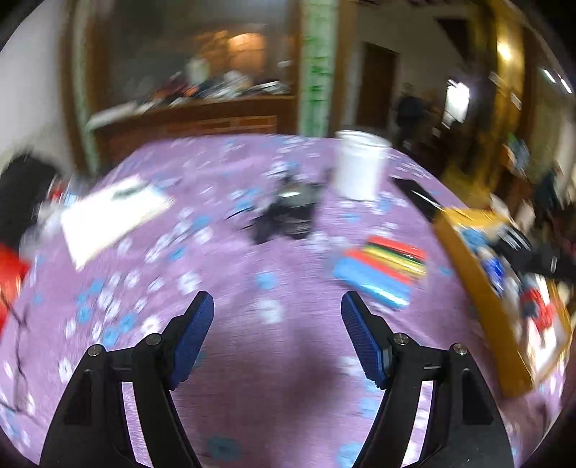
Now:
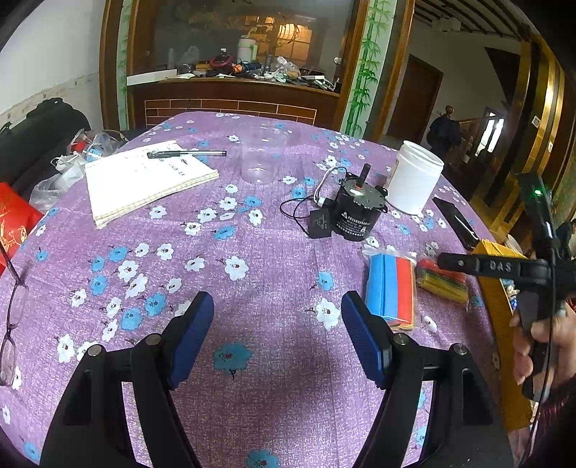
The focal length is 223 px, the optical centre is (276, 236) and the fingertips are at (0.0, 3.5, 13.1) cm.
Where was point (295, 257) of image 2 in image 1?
[239, 264]
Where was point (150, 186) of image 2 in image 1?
[118, 222]
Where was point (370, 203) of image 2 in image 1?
[303, 201]
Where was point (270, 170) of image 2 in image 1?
[220, 187]
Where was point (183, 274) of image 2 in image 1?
[147, 294]
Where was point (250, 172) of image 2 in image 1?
[202, 194]
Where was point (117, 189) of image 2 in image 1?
[90, 231]
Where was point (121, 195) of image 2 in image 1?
[96, 235]
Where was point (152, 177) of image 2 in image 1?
[119, 213]
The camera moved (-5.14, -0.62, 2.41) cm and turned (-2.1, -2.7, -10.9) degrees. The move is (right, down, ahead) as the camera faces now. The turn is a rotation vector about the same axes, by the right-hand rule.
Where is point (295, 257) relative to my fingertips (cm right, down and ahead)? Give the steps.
Match in image 1: (239, 264)
Lens distortion: small
Without the rotation = (239, 264) rotated by (2.1, 2.7, 10.9) degrees = (246, 249)
Parallax in x = 246 − 295 = -49 px
Pixels from centre = 246 − 276 = -30 px
Depth = (focal length × move right − pixels from centre × move ahead) / parallax = (223 × (-5.14) − (-30) × 2.41) / (-49) = (-1146.22 − (-72.3)) / (-49) = -1073.92 / (-49) = 21.9 cm
Right of the camera = (x − centre x) × depth / focal length = (295 − 276) × 21.9 / 223 = 1.9 cm
Down from the camera = (y − centre y) × depth / focal length = (257 − 236) × 21.9 / 223 = 2.1 cm
From the fingertips = (right, down, depth) − fingertips = (1.9, 2.1, 21.9) − (0.0, 3.5, 13.1) = (1.9, -1.4, 8.8) cm
Between the fingers? no
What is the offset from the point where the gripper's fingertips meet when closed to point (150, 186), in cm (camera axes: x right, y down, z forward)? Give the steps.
Match in image 1: (118, 222)
Lens distortion: too large to triangulate
Estimated depth ≈ 26.0 cm
Right of the camera ≈ -17.0 cm
Down from the camera ≈ -6.7 cm
From the fingertips = (right, down, depth) − fingertips = (-17.0, -6.7, 26.0) − (0.0, 3.5, 13.1) = (-17.0, -10.2, 12.9) cm
Between the fingers? no
